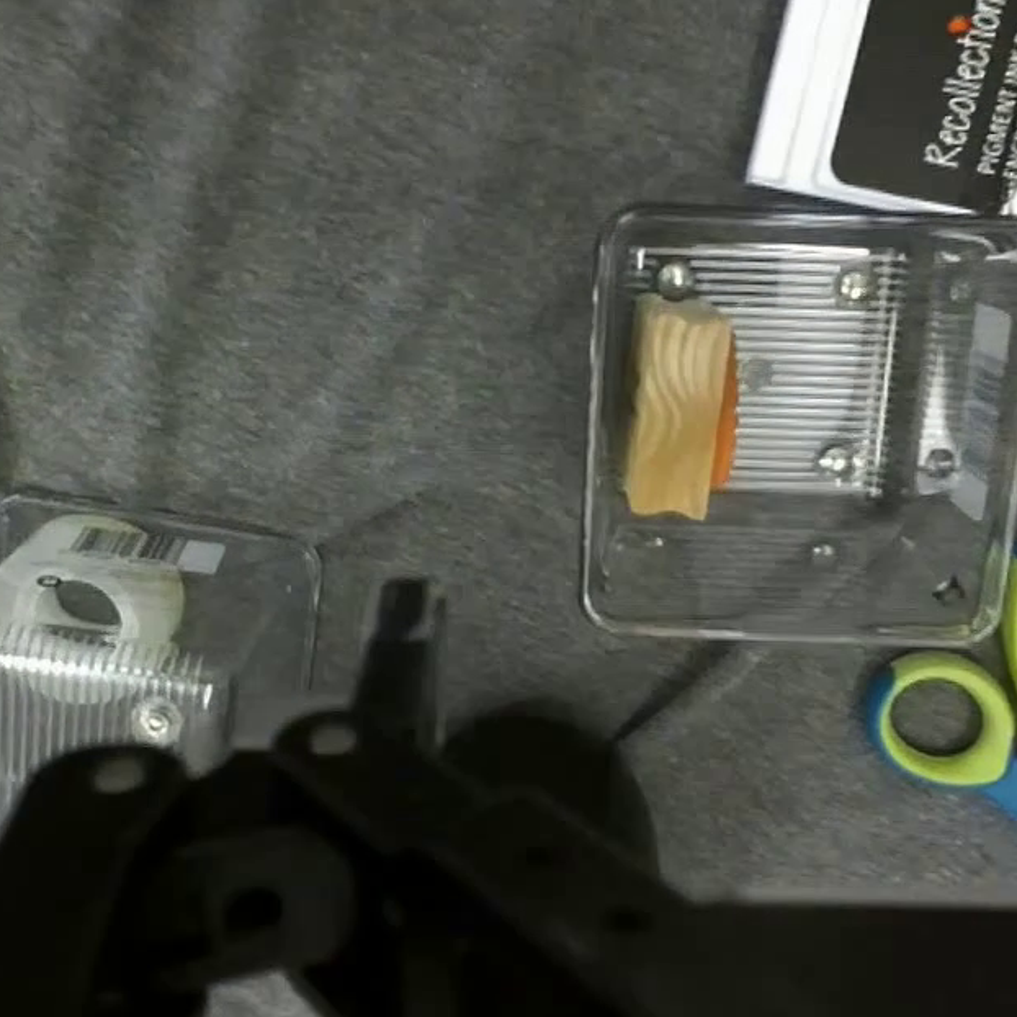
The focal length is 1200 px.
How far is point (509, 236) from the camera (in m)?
0.341
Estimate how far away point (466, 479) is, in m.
0.363
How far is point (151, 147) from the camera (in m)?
0.333
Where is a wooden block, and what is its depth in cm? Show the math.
Pixel: (687, 332)
Endpoints: (673, 512), (689, 302)
Apparent span = sqrt((689 - 673)^2 + (512 - 302)^2) = 211 px
Real span ≈ 5.3 cm
Depth = focal length * real span / apparent span = 1200 * 5.3 / 211 = 30.1 cm
